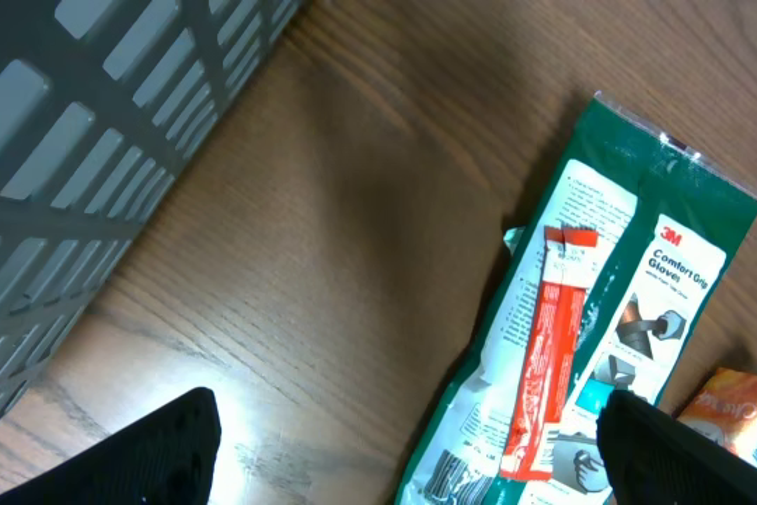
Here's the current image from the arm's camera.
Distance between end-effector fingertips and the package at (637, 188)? That's about 240mm.
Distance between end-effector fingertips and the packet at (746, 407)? That's about 302mm.
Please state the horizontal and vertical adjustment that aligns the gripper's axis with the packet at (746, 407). Shift 220mm right and 145mm down.
